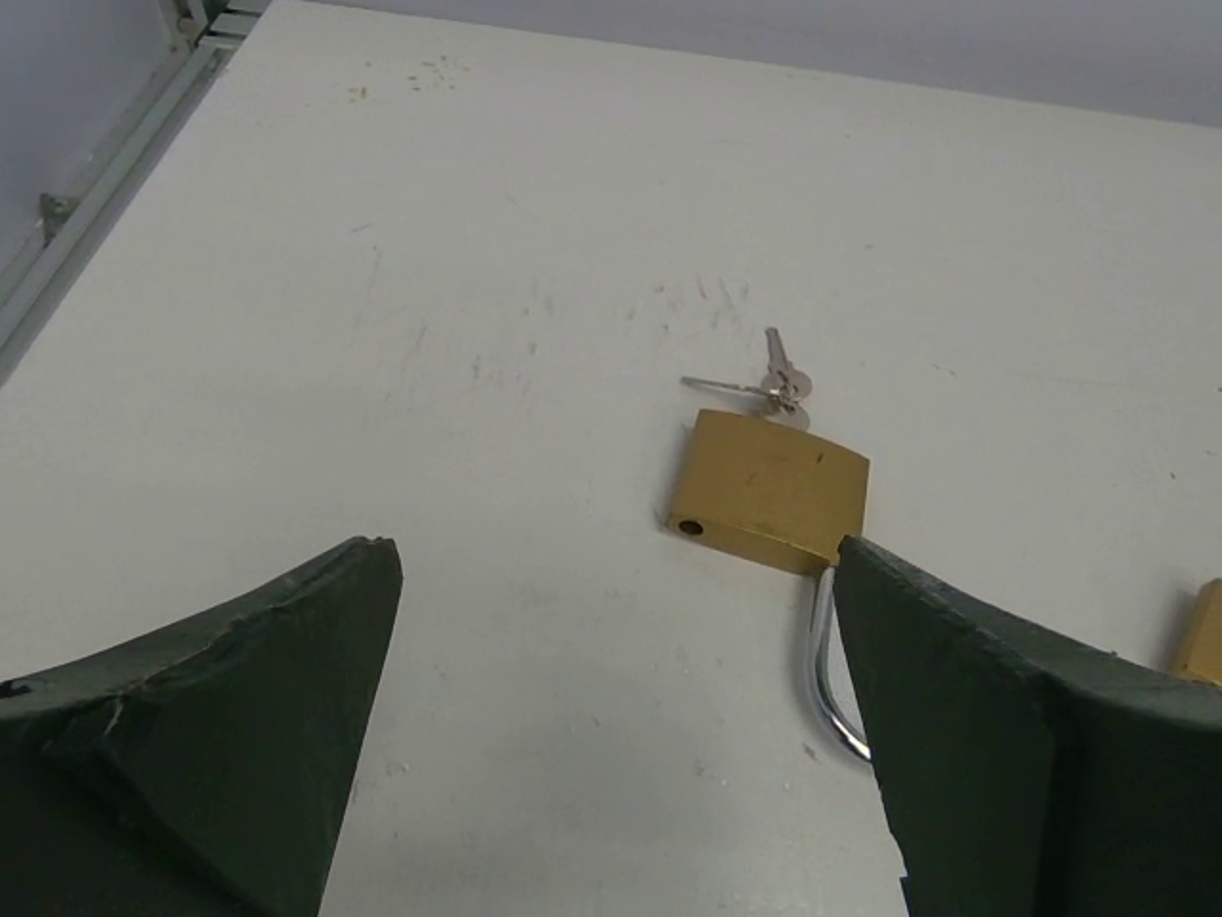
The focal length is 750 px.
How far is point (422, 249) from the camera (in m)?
0.340
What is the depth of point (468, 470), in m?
0.273
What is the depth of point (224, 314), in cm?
30.5
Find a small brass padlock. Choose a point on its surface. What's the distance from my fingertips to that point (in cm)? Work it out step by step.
Where the fingertips would meet: pixel (612, 557), depth ≈ 14.9 cm
Small brass padlock: pixel (770, 495), depth ≈ 26.0 cm
Forward = object depth − fingertip depth = 26.0 − 14.9 = 11.1 cm
Right of the fingertips ≈ 5.5 cm
Down from the fingertips ≈ -0.8 cm
Distance = √(forward² + right² + down²) = √(11.1² + 5.5² + (-0.8)²) = 12.4 cm
